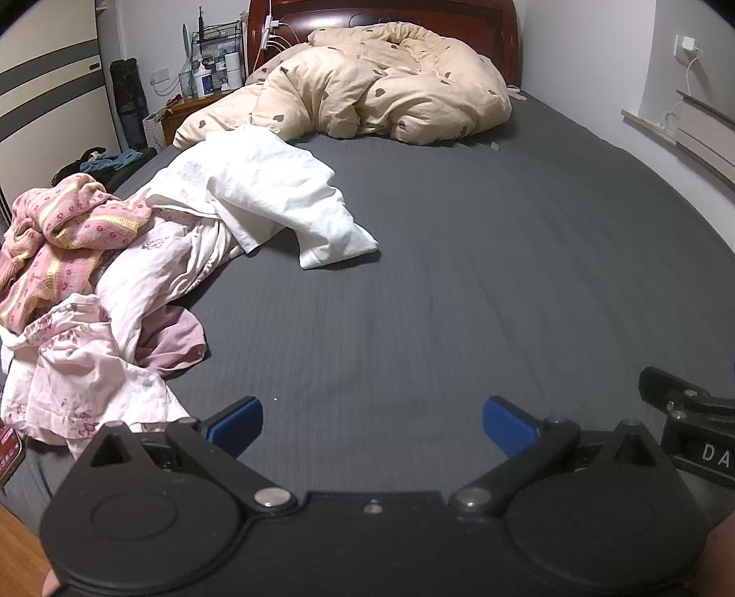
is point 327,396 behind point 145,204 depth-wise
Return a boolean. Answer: False
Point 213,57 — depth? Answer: Approx. 1.346 meters
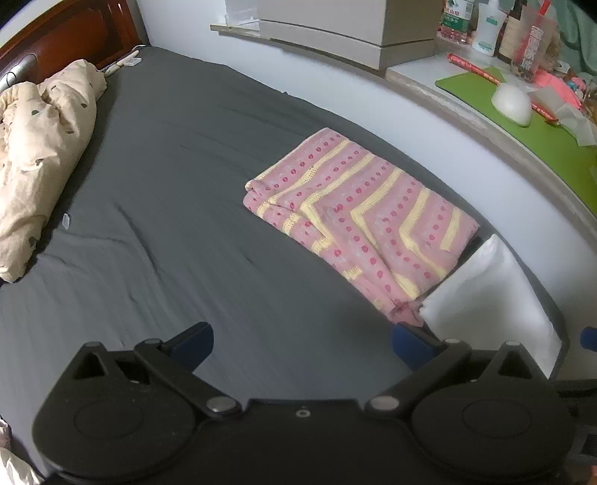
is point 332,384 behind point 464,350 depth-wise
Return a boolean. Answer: True
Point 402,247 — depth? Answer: Approx. 0.313 meters
